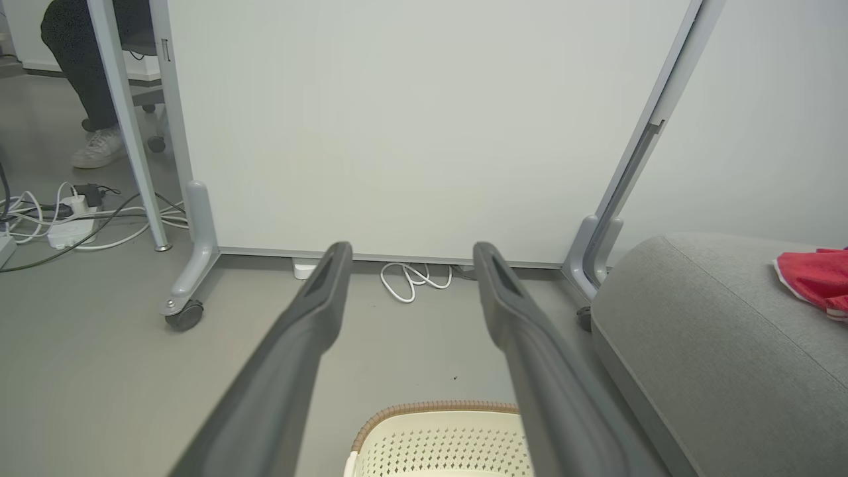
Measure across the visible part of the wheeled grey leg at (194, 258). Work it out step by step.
Actual size ≈ 27.5 cm
Opposite edges: (180, 329), (208, 196)
Apparent size = √((208 − 180)² + (329 − 196)²) = 136 px
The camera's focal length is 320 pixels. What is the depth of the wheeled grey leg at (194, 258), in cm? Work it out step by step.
Depth = focal length × actual size / apparent size = 320 × 27.5 / 136 = 64.7 cm
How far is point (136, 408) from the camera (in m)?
0.49
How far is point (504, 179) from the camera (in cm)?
75.1
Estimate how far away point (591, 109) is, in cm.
69.0
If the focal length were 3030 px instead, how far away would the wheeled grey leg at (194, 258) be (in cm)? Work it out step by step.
Depth = focal length × actual size / apparent size = 3030 × 27.5 / 136 = 612.7 cm
